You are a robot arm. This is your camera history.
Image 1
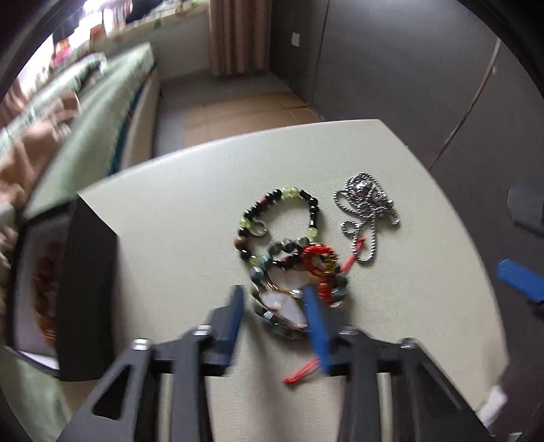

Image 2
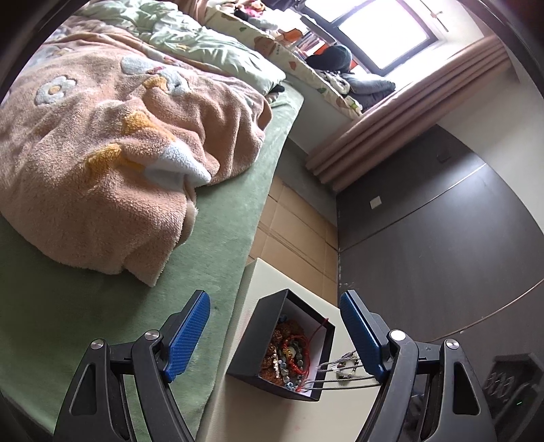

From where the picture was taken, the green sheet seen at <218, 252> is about 27.6 centimeters away.
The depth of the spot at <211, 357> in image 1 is 6.6 centimeters.
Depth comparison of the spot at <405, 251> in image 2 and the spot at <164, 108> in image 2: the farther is the spot at <405, 251> in image 2.
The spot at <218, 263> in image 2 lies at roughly 26.9 centimeters from the camera.
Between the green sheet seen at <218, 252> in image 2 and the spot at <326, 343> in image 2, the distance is 19.6 centimeters.
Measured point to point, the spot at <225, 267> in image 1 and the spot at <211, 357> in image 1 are 7.5 centimeters apart.
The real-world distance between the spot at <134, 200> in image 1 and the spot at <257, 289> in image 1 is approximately 13.7 centimeters.
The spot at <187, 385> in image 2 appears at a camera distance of 16.7 centimeters.
